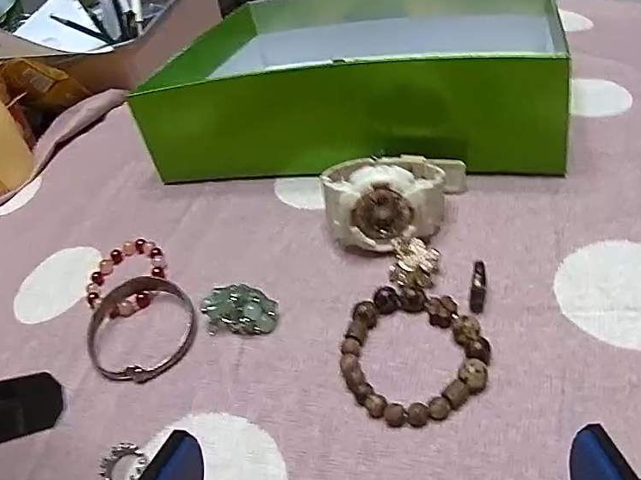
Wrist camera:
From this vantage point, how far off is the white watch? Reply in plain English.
About 9.7 inches from the camera.

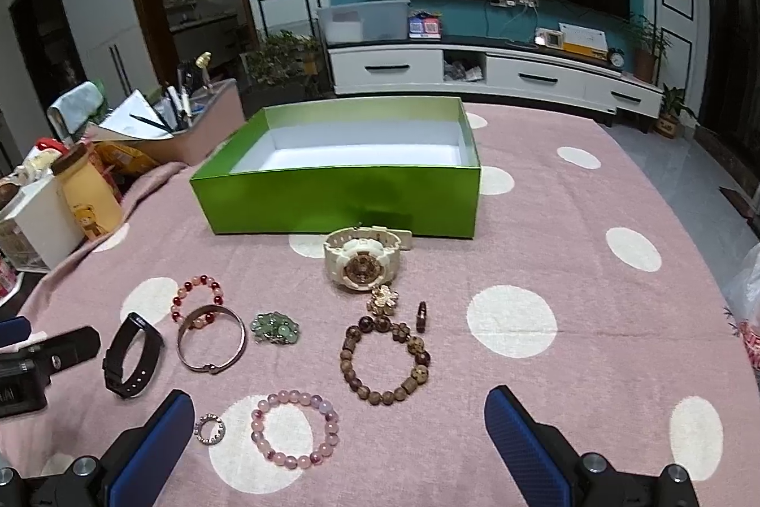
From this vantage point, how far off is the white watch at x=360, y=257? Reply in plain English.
About 10.2 inches from the camera.

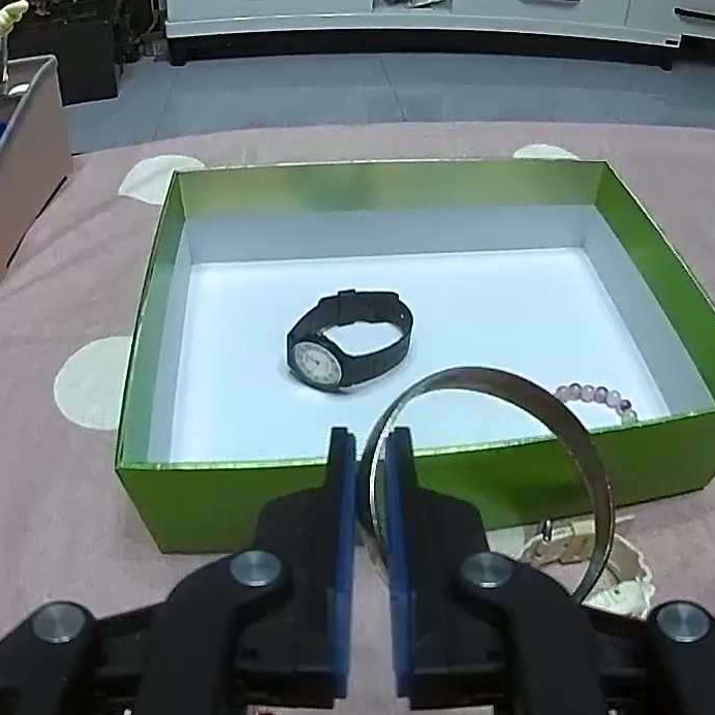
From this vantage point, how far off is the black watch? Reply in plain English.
About 12.8 inches from the camera.

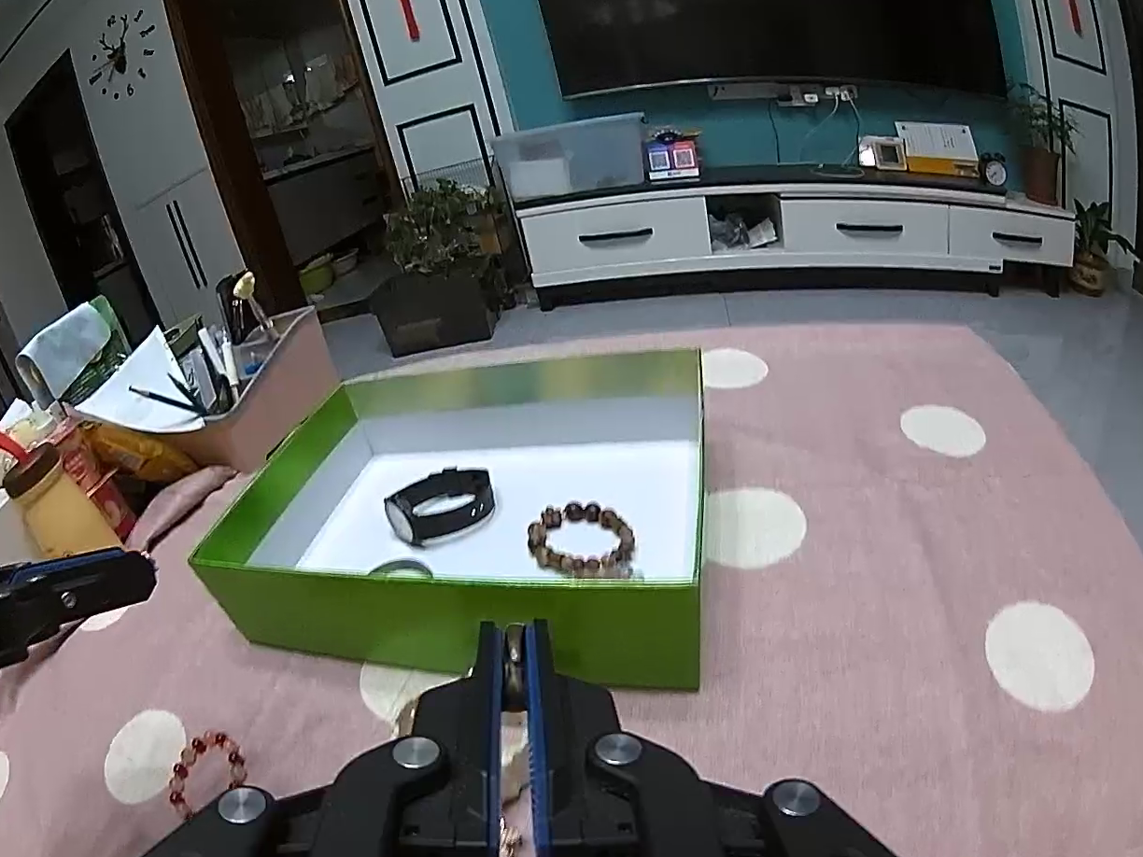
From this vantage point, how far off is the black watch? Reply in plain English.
About 14.1 inches from the camera.

